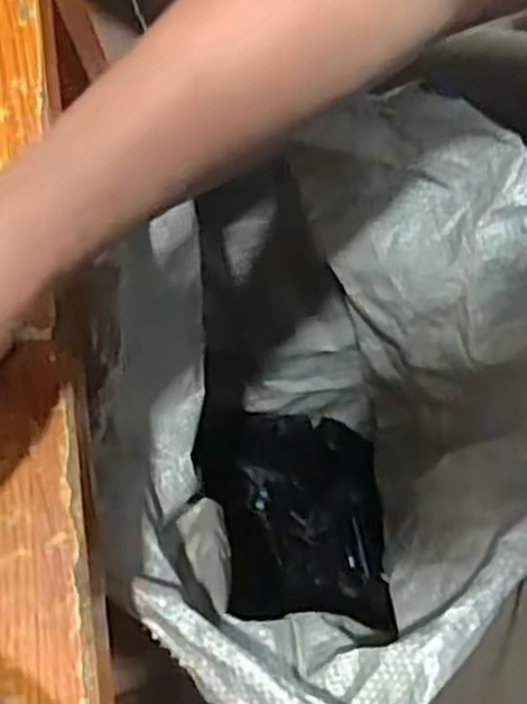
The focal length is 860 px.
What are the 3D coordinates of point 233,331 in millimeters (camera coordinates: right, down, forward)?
(-26, -18, 771)

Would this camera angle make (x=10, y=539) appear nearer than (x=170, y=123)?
No

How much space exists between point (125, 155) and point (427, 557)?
1.065 feet

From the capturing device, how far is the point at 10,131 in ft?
1.368

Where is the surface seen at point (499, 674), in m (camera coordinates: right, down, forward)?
(0.125, 0.171, 0.448)

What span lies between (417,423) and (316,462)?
0.245 meters

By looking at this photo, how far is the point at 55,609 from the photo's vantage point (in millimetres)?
360

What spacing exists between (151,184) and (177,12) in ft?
0.208

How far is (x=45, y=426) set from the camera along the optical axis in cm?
37.8

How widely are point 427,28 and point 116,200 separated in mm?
138

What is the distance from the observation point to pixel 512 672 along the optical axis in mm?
446

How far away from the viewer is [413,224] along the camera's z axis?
0.539 metres

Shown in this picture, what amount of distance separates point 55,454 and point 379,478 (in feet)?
1.268

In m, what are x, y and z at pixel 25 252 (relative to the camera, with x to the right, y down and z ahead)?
(-0.080, -0.033, 0.294)

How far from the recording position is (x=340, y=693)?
0.448 meters

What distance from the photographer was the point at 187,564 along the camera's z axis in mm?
564

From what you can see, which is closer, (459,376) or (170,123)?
(170,123)

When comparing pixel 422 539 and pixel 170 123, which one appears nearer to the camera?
pixel 170 123

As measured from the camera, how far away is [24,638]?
14.05 inches

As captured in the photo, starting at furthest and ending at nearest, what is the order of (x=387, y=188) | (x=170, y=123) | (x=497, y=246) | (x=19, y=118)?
(x=387, y=188)
(x=497, y=246)
(x=19, y=118)
(x=170, y=123)

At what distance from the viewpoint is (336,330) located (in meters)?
0.757

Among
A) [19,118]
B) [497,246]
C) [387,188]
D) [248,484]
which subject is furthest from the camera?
[248,484]

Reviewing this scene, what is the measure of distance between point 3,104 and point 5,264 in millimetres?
160
